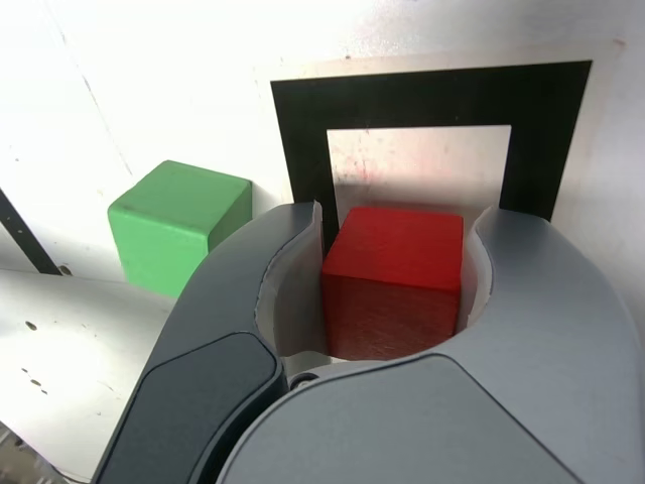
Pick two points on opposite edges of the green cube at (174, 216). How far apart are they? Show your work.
Real size ≈ 5.5 cm
Edge pixels: (124, 271), (217, 172)
Apparent size = √((217 - 124)² + (271 - 172)²) = 136 px
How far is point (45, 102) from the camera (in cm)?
16.9
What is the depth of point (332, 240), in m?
0.17
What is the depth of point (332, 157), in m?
0.15
